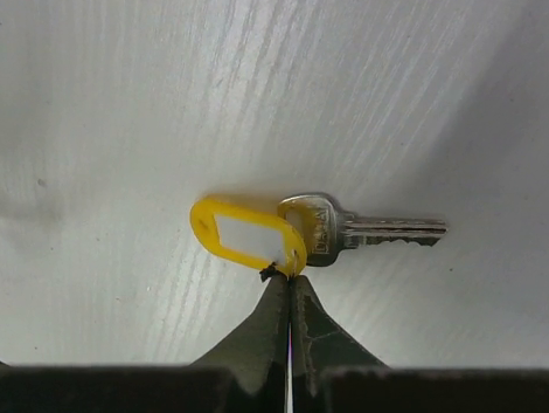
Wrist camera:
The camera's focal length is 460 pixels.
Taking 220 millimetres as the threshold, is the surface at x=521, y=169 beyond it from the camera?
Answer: no
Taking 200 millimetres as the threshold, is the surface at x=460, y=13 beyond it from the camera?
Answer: no
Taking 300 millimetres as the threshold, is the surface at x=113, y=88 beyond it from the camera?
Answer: no
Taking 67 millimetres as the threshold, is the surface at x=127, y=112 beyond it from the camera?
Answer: yes
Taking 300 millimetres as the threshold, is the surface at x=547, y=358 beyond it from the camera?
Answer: no
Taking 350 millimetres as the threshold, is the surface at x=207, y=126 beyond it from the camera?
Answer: no
